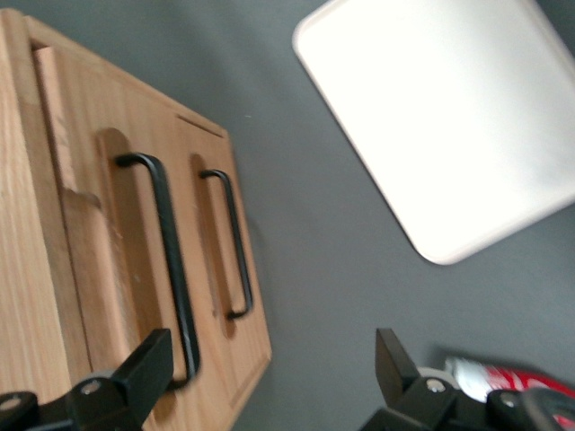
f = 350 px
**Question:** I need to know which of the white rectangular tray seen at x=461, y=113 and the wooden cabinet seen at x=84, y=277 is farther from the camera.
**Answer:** That's the white rectangular tray.

